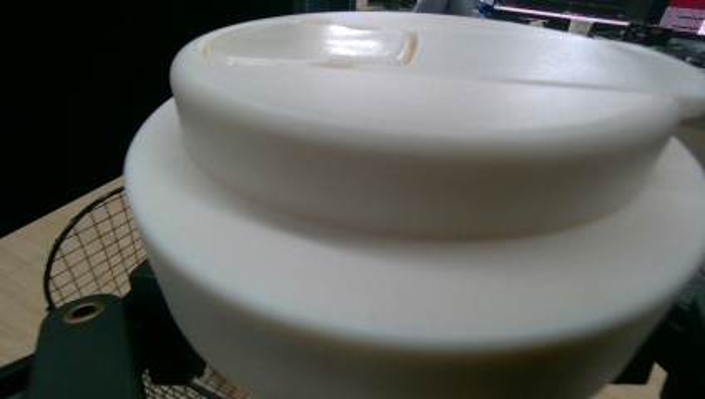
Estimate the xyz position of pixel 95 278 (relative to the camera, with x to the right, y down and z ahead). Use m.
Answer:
(-0.297, 0.092, 0.416)

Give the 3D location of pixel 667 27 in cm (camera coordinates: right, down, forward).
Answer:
(130.4, -71.0, 148.6)

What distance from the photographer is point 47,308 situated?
0.369 meters

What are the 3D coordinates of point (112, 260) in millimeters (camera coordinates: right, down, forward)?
(-295, 75, 442)

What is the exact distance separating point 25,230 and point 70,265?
0.106 metres

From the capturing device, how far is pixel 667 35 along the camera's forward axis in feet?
4.846

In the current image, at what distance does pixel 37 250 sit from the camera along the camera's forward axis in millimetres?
444

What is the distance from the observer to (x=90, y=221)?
19.42 inches

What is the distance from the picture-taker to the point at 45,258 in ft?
1.423

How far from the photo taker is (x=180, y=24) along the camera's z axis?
105.0 cm

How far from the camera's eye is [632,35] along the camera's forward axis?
1.511m

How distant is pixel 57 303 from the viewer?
38.4 centimetres

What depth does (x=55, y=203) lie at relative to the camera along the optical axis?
930 millimetres
